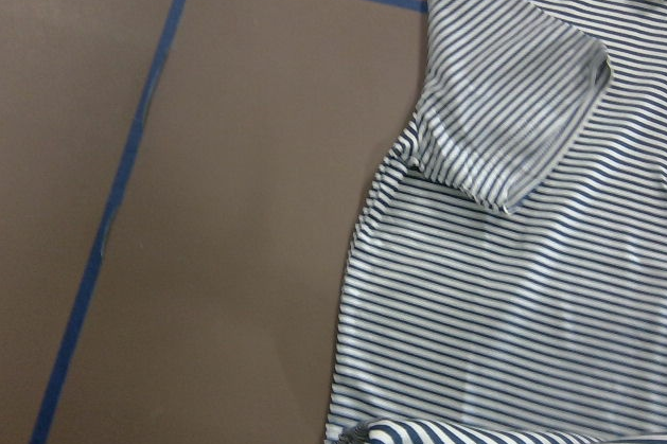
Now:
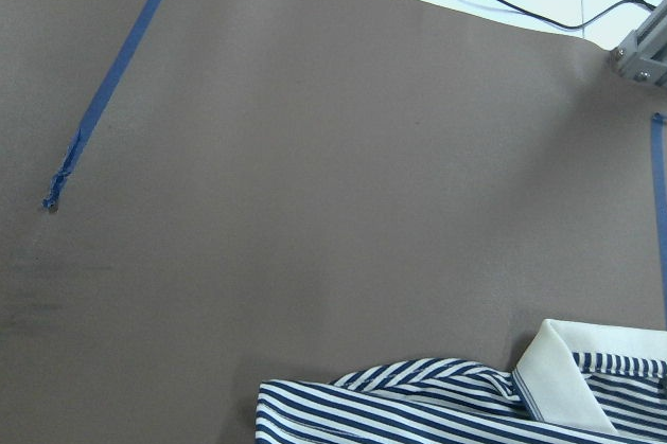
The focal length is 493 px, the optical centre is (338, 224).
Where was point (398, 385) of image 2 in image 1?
out of view
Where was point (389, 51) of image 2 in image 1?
out of view
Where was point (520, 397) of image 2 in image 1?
out of view
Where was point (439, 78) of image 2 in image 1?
out of view
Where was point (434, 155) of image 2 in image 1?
out of view
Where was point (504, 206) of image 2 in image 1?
out of view
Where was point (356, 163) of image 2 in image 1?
out of view
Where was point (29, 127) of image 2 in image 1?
out of view
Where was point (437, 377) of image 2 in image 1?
out of view
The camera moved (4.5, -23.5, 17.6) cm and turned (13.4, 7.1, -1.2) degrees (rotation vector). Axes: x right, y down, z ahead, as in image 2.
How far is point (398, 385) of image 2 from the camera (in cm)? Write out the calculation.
Same point in image 1: out of view, so can't triangulate
Estimated depth ≈ 27.7 cm
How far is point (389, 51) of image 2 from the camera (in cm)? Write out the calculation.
Same point in image 1: out of view, so can't triangulate
Estimated depth ≈ 38.3 cm
